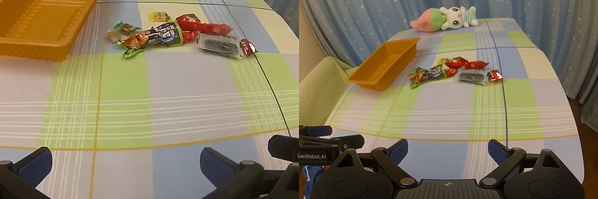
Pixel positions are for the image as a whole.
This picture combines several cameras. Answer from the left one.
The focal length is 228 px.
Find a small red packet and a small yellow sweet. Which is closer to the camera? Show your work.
Small red packet: at (248, 48), depth ≈ 38.1 cm
Small yellow sweet: at (158, 16), depth ≈ 43.9 cm
Comparison: 38.1 < 43.9
Closer: small red packet
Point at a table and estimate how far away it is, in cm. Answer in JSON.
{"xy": [101, 99], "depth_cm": 32.5}
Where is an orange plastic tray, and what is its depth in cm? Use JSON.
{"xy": [40, 17], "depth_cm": 45.5}
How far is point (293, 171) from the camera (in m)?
0.069
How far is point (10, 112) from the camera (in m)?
0.309
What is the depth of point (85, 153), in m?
0.274
